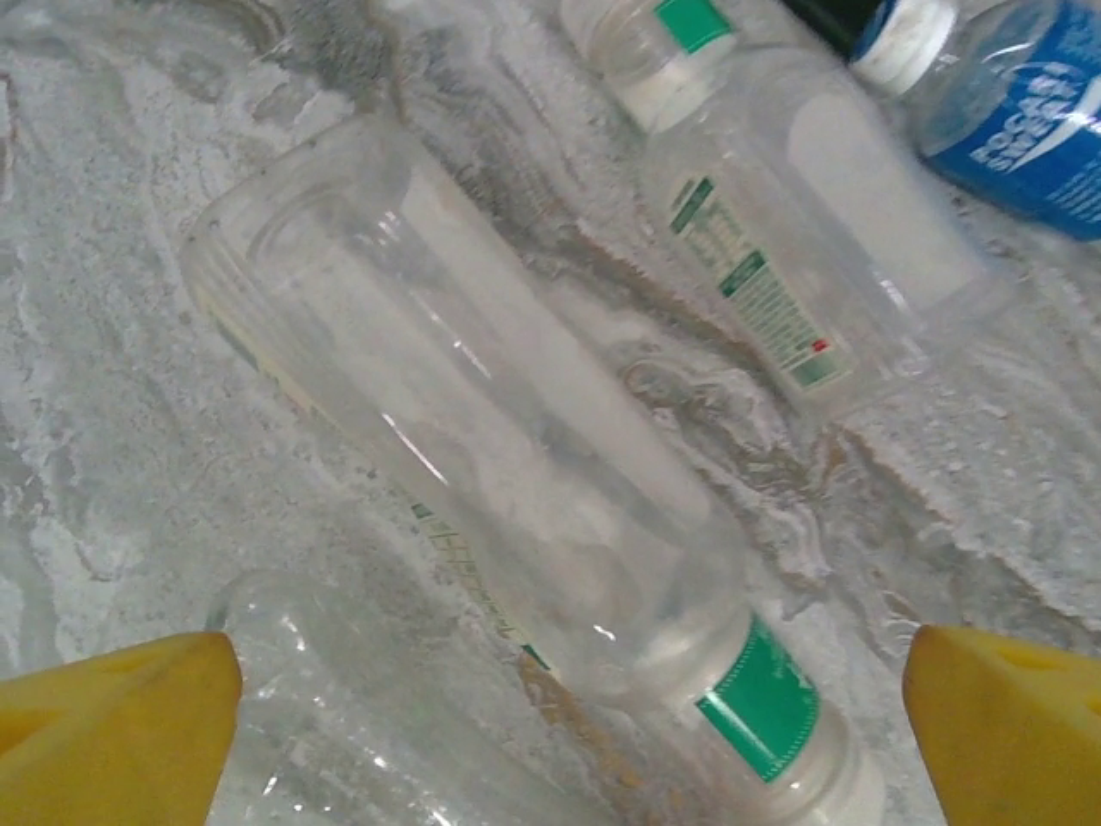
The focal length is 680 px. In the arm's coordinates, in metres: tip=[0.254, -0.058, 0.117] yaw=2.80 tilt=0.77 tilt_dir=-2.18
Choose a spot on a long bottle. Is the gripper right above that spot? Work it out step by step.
Long bottle: pixel (800, 214)
Going straight down, the gripper lands at: (478, 642)
Offset right in the picture ≈ 0.079 m
Offset up in the picture ≈ 0.113 m
Picture right, in the arm's axes = (cos(yaw), sin(yaw)) = (cos(2.80), sin(2.80)) = (-0.942, 0.335)
Picture up, in the arm's axes = (-sin(yaw), cos(yaw)) = (-0.335, -0.942)
Move = offset right × picture right + offset up × picture up = 0.079 × (-0.942, 0.335) + 0.113 × (-0.335, -0.942) = (-0.112, -0.080) m
Target = tip + move = (0.254, -0.058) + (-0.112, -0.080) = (0.142, -0.138) m
Length of the move = √((-0.112)² + (-0.080)²) = 0.138 m
Lined up (within 0.02 m)? 0.138 ≥ 0.02, so no
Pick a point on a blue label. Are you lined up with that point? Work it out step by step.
Blue label: pixel (1029, 159)
Going straight down, the gripper lands at: (478, 642)
Offset right in the picture ≈ 0.179 m
Offset up in the picture ≈ 0.157 m
Picture right, in the arm's axes = (cos(yaw), sin(yaw)) = (cos(2.80), sin(2.80)) = (-0.942, 0.335)
Picture up, in the arm's axes = (-sin(yaw), cos(yaw)) = (-0.335, -0.942)
Move = offset right × picture right + offset up × picture up = 0.179 × (-0.942, 0.335) + 0.157 × (-0.335, -0.942) = (-0.221, -0.088) m
Target = tip + move = (0.254, -0.058) + (-0.221, -0.088) = (0.033, -0.146) m
Length of the move = √((-0.221)² + (-0.088)²) = 0.238 m
Lined up (within 0.02 m)? 0.238 ≥ 0.02, so no
